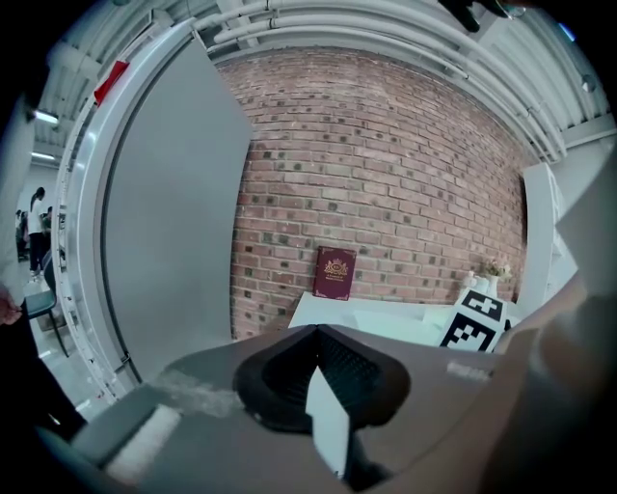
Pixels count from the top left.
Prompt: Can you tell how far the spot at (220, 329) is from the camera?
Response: Approx. 54.1 cm

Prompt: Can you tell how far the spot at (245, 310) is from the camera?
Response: Approx. 68.4 cm

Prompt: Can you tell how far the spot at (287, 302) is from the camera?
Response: Approx. 66.7 cm

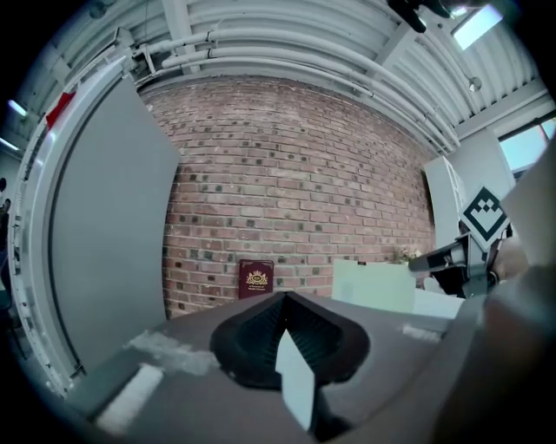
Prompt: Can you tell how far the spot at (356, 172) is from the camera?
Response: Approx. 78.1 cm

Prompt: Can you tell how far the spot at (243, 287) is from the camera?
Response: Approx. 55.1 cm

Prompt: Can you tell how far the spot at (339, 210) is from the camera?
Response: Approx. 72.3 cm

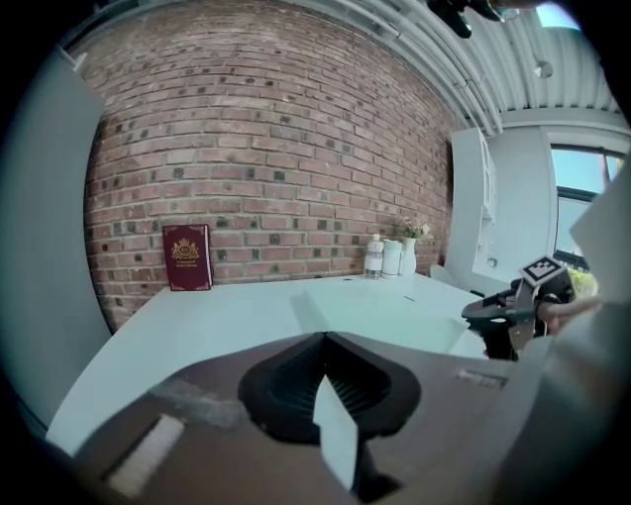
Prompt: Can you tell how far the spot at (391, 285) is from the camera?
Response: Approx. 58.5 cm

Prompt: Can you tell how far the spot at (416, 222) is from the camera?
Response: Approx. 62.2 cm

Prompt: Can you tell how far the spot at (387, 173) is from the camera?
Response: Approx. 68.1 cm

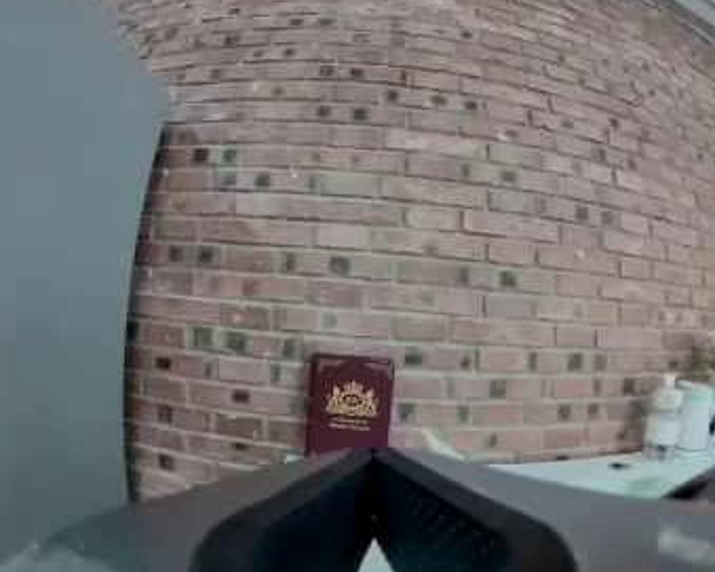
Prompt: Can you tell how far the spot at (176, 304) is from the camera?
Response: Approx. 63.4 cm

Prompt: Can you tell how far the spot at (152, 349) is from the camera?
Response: Approx. 62.5 cm

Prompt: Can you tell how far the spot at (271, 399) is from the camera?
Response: Approx. 61.7 cm

